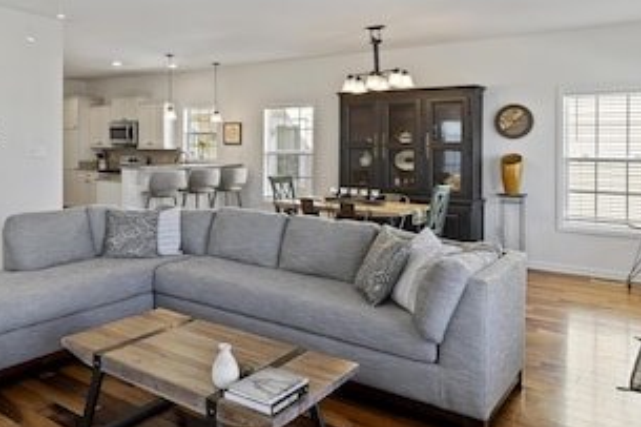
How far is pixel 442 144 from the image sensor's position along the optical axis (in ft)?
22.6

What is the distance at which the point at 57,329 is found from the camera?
3.39m

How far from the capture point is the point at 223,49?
7414 mm

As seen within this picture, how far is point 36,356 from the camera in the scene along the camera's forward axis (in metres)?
3.29

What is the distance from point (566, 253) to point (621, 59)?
205cm

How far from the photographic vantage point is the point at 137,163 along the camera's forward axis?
9366 mm

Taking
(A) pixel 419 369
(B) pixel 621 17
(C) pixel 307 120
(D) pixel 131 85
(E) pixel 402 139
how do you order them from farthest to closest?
1. (D) pixel 131 85
2. (C) pixel 307 120
3. (E) pixel 402 139
4. (B) pixel 621 17
5. (A) pixel 419 369

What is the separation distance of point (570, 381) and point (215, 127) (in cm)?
667

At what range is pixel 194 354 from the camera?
8.57 ft

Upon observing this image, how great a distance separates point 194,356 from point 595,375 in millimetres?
2522

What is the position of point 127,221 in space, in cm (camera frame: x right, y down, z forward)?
(-149, 6, 434)

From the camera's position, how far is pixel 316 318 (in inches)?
131

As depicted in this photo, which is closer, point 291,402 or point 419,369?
point 291,402

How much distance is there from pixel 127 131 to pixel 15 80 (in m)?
4.63

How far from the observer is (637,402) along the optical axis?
3548 millimetres

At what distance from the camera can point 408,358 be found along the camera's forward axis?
10.1 ft

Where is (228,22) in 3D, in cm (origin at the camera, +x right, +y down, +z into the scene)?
(-96, -195, 579)

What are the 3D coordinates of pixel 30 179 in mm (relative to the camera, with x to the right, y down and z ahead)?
(-2860, -328, 5416)

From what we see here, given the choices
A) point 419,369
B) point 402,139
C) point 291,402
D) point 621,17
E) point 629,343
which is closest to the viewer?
point 291,402

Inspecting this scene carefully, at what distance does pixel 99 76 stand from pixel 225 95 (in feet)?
10.2

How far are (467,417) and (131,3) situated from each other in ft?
13.7

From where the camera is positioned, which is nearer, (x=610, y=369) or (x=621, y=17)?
(x=610, y=369)

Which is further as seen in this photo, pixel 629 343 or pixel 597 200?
pixel 597 200
